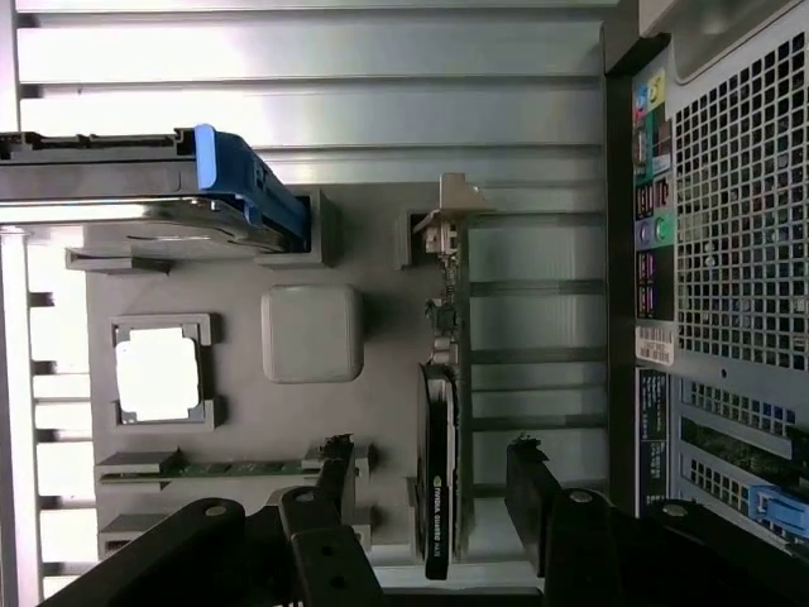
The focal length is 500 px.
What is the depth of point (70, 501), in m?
0.294
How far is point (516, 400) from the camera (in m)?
0.291
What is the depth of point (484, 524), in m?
0.294
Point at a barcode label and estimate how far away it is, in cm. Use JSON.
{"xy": [652, 340], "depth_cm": 25.7}
